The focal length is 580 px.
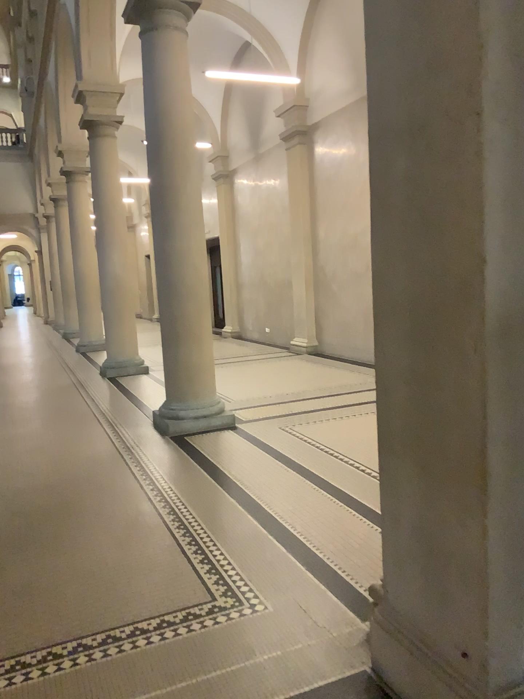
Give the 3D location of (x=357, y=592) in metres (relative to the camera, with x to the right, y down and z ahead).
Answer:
(0.46, 1.20, 2.78)

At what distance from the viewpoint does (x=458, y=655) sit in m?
1.82

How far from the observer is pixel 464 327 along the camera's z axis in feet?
5.44

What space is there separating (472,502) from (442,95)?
1170mm

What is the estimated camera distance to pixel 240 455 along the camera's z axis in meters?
4.84

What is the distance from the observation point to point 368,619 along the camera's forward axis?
2.50 metres

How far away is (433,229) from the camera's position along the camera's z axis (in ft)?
5.72

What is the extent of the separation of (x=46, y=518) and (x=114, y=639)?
1.58 metres

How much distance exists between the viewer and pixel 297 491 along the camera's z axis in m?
4.07

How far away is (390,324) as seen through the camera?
200 centimetres

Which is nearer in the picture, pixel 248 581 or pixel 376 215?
pixel 376 215

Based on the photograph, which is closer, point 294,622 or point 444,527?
point 444,527

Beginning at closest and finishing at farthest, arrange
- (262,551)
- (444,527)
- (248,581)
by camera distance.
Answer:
1. (444,527)
2. (248,581)
3. (262,551)

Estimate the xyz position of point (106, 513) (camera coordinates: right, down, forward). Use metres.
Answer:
(-1.04, 1.15, 3.90)

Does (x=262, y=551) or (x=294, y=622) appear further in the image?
(x=262, y=551)

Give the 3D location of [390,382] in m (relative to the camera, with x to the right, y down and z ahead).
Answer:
(0.45, 0.14, 2.02)

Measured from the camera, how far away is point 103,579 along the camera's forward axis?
3.04 meters

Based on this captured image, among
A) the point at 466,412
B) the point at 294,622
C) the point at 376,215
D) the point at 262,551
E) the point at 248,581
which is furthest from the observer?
the point at 262,551

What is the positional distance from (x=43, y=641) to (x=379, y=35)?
107 inches

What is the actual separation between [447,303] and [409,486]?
665mm

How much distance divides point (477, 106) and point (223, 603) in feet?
7.68

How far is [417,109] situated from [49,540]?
10.4ft

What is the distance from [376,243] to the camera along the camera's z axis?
201 centimetres
